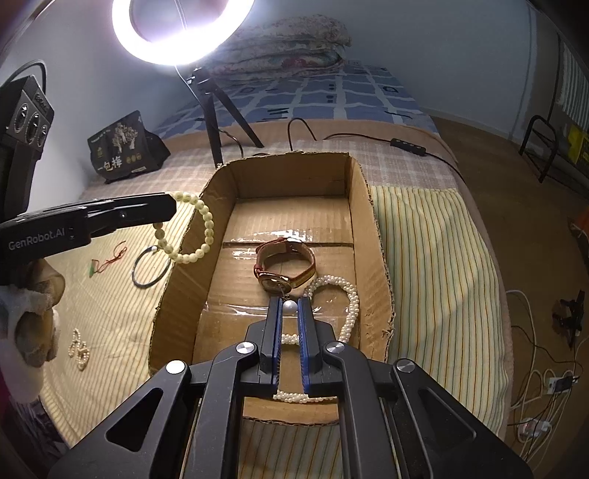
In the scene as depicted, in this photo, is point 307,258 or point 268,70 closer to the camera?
point 307,258

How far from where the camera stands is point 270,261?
0.24 meters

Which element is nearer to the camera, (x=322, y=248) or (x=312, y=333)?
(x=312, y=333)

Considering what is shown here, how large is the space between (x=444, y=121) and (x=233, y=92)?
137.5cm

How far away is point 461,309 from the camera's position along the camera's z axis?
17.8 centimetres

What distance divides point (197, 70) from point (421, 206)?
40.2 cm

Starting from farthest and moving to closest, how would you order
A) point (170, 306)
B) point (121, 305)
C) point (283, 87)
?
1. point (283, 87)
2. point (121, 305)
3. point (170, 306)

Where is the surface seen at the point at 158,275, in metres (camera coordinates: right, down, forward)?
(-0.176, 0.046, 0.254)

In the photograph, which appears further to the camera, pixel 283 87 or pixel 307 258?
pixel 283 87

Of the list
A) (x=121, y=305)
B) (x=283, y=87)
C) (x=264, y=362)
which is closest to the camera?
(x=264, y=362)

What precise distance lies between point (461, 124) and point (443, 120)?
169 mm

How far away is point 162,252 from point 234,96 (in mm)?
760

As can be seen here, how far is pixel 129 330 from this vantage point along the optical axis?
21.0cm

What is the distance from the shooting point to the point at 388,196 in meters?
0.28

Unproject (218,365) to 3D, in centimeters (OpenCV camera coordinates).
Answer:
(-2.6, 4.3, 6.6)

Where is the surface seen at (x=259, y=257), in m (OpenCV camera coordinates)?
(-0.034, 0.018, 0.222)

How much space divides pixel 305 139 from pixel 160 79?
84.2 cm

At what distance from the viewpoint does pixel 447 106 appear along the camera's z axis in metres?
1.13

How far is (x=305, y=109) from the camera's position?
566 millimetres

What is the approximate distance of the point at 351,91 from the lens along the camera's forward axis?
66.2 cm

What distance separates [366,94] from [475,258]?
2.236 feet

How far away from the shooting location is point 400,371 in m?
0.06

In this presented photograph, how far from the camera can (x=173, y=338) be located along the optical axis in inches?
6.51
